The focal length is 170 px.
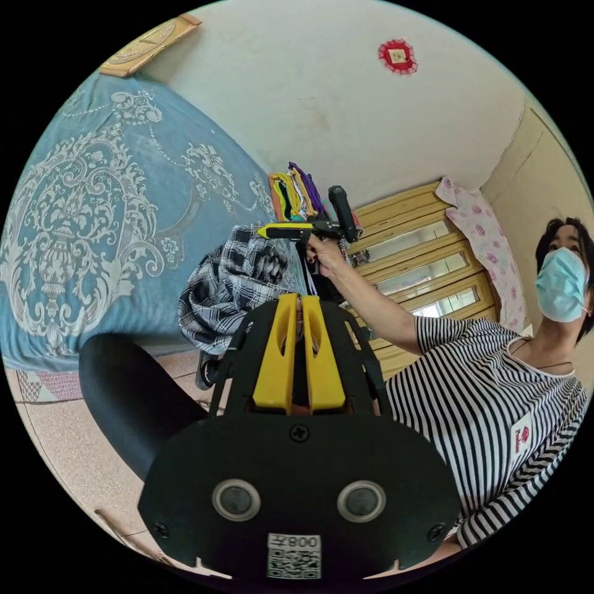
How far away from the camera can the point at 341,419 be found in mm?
52
